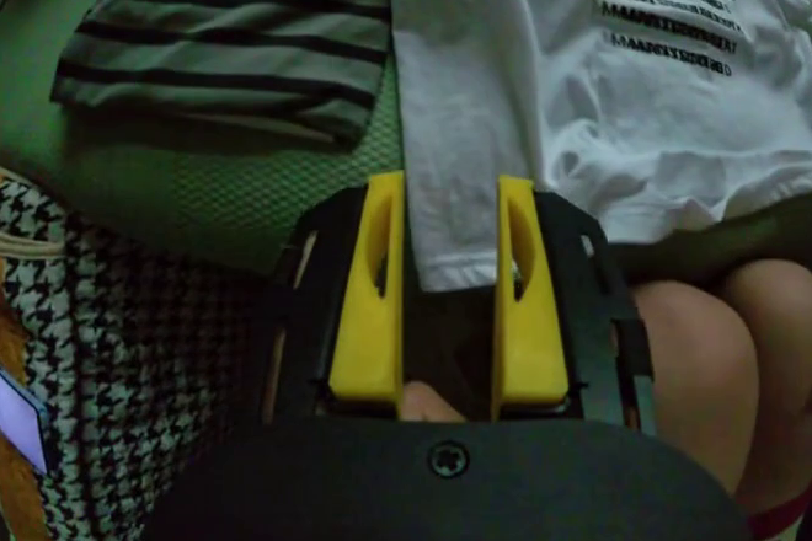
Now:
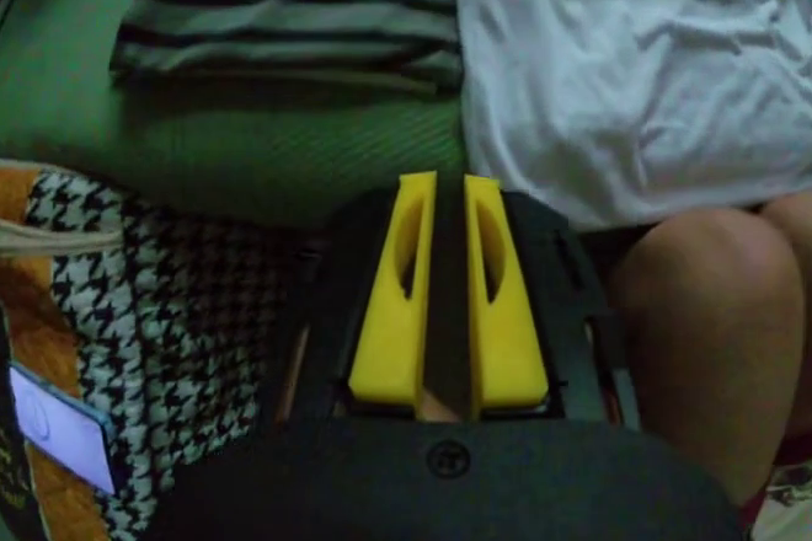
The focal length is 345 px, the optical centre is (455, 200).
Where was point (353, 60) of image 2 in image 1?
[249, 107]
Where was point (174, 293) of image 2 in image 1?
[110, 304]
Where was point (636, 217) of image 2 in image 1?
hidden
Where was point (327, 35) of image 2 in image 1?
[228, 79]
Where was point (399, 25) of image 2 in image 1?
[298, 70]
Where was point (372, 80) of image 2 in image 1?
[269, 127]
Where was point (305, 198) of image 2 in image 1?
[210, 237]
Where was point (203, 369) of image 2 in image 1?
[136, 376]
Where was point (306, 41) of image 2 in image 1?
[209, 85]
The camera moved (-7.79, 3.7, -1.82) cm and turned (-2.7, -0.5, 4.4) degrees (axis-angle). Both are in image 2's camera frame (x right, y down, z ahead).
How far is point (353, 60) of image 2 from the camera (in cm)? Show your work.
Match in image 1: (249, 107)
Lens distortion: too large to triangulate
Estimated depth: about 23.6 cm
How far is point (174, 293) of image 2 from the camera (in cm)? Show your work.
Match in image 1: (110, 304)
Lens distortion: too large to triangulate
Estimated depth: about 28.8 cm
